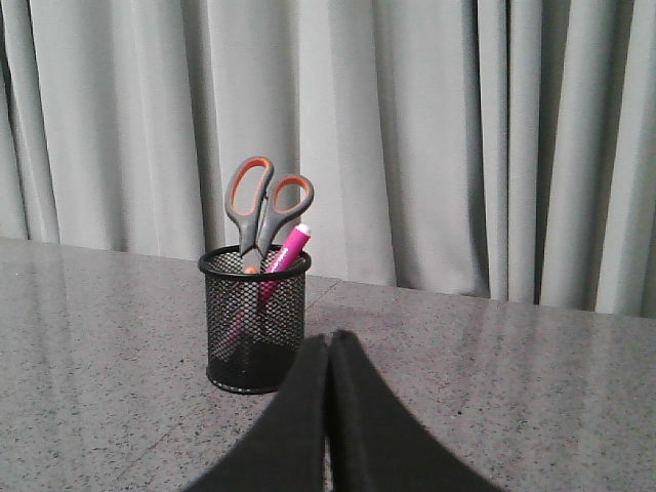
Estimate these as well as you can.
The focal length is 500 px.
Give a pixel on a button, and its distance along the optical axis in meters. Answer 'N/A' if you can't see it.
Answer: N/A
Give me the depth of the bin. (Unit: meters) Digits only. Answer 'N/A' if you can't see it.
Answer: 0.381
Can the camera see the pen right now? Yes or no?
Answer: yes
